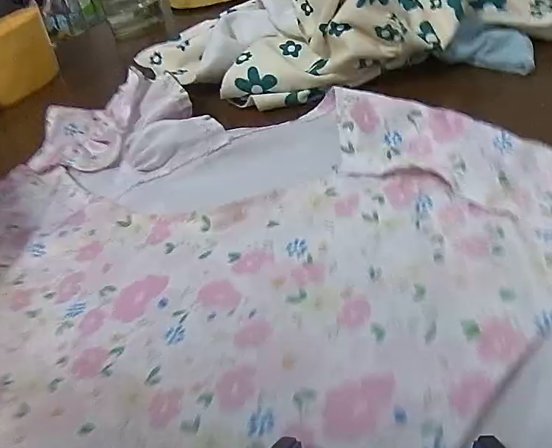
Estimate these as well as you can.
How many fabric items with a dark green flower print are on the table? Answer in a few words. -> Just one
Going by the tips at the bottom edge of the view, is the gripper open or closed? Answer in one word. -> Open
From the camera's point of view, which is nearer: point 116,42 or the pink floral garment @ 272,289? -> The pink floral garment @ 272,289 is in front.
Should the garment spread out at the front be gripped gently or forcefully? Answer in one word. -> Gently
